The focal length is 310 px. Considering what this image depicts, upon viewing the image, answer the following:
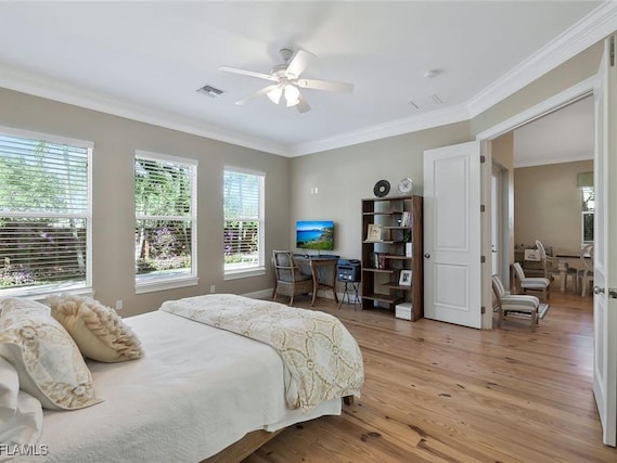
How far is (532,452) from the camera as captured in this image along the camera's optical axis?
1.69 metres

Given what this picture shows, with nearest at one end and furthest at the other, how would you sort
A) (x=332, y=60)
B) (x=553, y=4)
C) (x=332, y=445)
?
1. (x=332, y=445)
2. (x=553, y=4)
3. (x=332, y=60)

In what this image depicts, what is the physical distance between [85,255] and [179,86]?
2249mm

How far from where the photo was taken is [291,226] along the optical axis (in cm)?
618

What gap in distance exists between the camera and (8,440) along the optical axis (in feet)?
3.24

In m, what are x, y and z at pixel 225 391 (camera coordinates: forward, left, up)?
(1.42, 0.38, -0.73)

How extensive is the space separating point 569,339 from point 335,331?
3.10 meters

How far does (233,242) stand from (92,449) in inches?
171

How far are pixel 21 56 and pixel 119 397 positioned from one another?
3.42 metres

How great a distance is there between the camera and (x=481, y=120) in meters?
3.77

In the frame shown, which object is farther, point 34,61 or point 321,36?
point 34,61

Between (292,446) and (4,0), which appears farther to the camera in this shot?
(4,0)

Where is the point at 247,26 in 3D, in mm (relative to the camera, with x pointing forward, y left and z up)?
(2451, 472, 1613)

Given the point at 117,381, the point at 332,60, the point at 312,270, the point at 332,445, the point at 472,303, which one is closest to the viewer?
the point at 117,381

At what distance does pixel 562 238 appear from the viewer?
22.5ft

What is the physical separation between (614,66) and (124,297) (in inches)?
197

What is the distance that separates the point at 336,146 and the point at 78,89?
3.61 meters

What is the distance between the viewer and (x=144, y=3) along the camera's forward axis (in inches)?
88.2

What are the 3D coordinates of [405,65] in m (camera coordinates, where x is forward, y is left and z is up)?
(3.00, -0.95, 1.63)

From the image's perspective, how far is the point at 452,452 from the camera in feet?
5.61

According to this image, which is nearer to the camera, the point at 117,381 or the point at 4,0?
the point at 117,381

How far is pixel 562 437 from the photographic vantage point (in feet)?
5.91

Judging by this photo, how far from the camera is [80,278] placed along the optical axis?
3.72 meters
